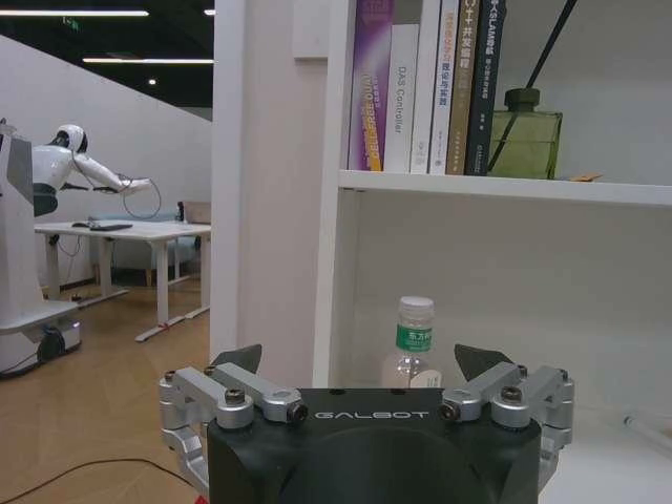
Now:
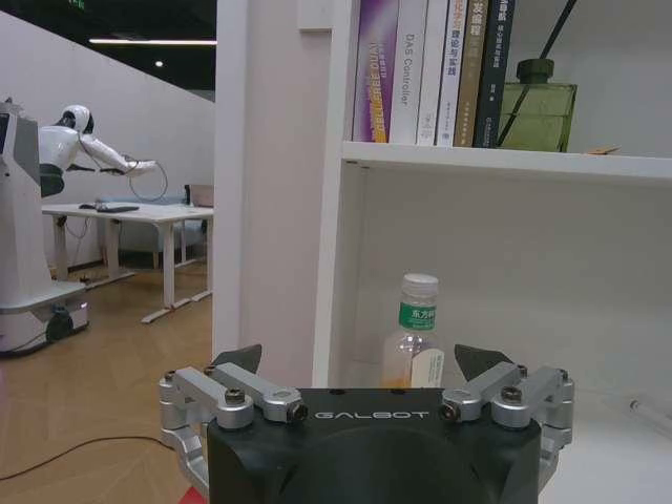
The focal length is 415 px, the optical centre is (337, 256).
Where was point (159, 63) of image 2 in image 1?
[152, 81]
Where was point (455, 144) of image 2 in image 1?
[447, 171]
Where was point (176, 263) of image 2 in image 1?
[170, 280]
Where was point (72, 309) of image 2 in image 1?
[64, 328]
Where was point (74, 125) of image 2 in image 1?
[67, 144]
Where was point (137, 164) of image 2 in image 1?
[130, 182]
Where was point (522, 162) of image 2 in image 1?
[512, 189]
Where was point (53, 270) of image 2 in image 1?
[44, 289]
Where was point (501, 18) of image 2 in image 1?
[488, 52]
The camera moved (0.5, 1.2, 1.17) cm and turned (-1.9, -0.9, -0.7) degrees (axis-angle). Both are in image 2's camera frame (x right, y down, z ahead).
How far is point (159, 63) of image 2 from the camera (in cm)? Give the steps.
Same point in image 1: (152, 81)
Lens distortion: small
Without the rotation = (152, 81) rotated by (1.9, 0.9, 0.7) degrees = (159, 64)
Shift in y = 64 - 63 = 1 px, too small to triangulate
Estimated depth ≈ 608.9 cm
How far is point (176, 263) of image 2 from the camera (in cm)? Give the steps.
Same point in image 1: (170, 280)
Lens distortion: small
Without the rotation = (170, 280) rotated by (1.9, 0.9, 0.7) degrees = (178, 264)
Shift in x = 178 - 176 = 2 px, too small to triangulate
Estimated depth ≈ 446.4 cm
